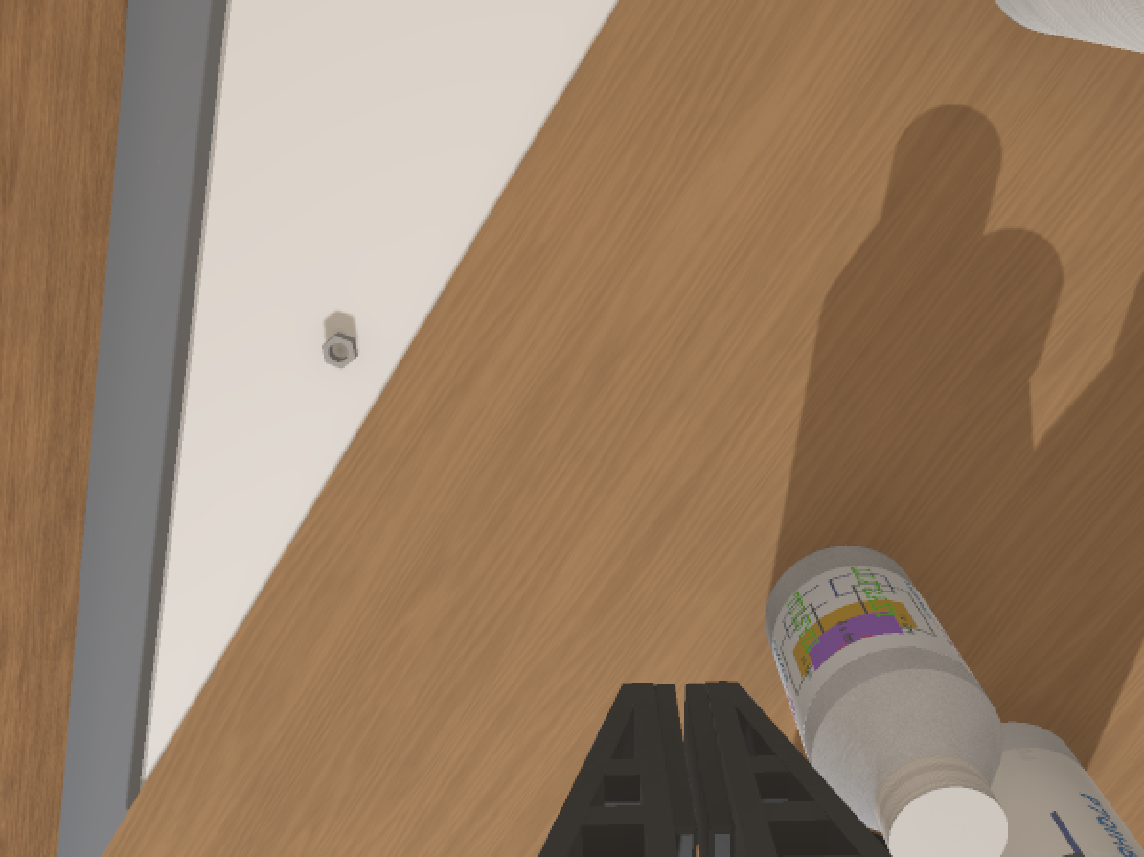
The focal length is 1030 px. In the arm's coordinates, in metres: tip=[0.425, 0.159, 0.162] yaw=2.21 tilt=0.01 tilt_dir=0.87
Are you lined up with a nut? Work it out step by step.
Nut: at (336, 359)
Where the gripper would land: (615, 307)
Offset right in the picture ≈ -0.089 m
Offset up in the picture ≈ -0.015 m
Picture right, in the arm's axes = (cos(yaw), sin(yaw)) = (cos(2.21), sin(2.21)) = (-0.597, 0.803)
Picture up, in the arm's axes = (-sin(yaw), cos(yaw)) = (-0.803, -0.597)
Move = offset right × picture right + offset up × picture up = -0.089 × (-0.597, 0.803) + (-0.015) × (-0.803, -0.597) = (0.065, -0.063) m
Goal = tip + move = (0.425, 0.159) + (0.065, -0.063) = (0.490, 0.096) m
Length of the move = √(0.065² + (-0.063)²) = 0.091 m
Lined up (within 0.02 m)? 0.091 ≥ 0.02, so no
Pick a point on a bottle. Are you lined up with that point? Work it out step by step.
Bottle: at (888, 704)
Where the gripper would land: (615, 307)
Offset right in the picture ≈ 0.069 m
Offset up in the picture ≈ -0.092 m
Picture right, in the arm's axes = (cos(yaw), sin(yaw)) = (cos(2.21), sin(2.21)) = (-0.597, 0.803)
Picture up, in the arm's axes = (-sin(yaw), cos(yaw)) = (-0.803, -0.597)
Move = offset right × picture right + offset up × picture up = 0.069 × (-0.597, 0.803) + (-0.092) × (-0.803, -0.597) = (0.033, 0.110) m
Goal = tip + move = (0.425, 0.159) + (0.033, 0.110) = (0.458, 0.269) m
Length of the move = √(0.033² + 0.110²) = 0.115 m
Lined up (within 0.02 m)? 0.115 ≥ 0.02, so no
